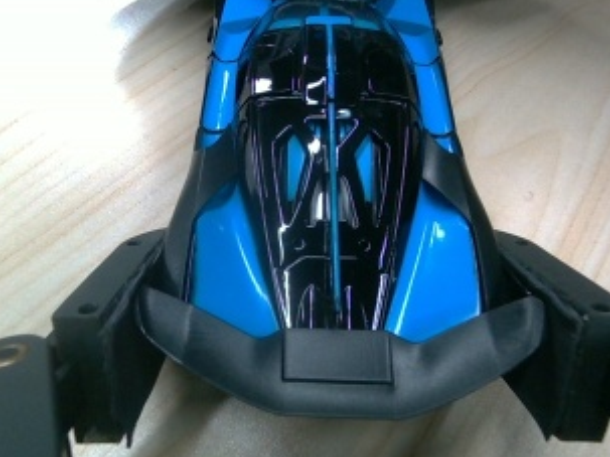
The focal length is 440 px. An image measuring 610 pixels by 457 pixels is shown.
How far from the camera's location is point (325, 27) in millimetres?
95

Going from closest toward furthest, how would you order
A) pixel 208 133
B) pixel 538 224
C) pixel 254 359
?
pixel 254 359 → pixel 208 133 → pixel 538 224

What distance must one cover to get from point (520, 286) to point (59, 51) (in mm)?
165

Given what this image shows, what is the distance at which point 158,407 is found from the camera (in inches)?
3.71

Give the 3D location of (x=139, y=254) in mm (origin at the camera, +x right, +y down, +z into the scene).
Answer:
(-31, 5, 79)

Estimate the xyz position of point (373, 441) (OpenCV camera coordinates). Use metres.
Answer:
(0.014, 0.045, 0.093)

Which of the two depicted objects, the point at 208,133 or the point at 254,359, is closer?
the point at 254,359

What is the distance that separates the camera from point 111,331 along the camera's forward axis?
62mm

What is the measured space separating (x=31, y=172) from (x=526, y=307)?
0.132 m

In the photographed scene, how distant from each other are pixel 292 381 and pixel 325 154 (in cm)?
4.1

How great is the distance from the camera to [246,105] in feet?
0.291

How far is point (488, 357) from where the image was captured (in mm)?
64

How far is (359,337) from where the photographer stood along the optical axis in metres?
0.064

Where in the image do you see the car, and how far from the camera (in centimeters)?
[327, 190], 7.9 centimeters

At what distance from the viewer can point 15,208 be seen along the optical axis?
0.118 m

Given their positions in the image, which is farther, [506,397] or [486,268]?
[506,397]

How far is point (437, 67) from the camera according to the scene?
0.346 ft

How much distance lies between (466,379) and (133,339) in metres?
0.051
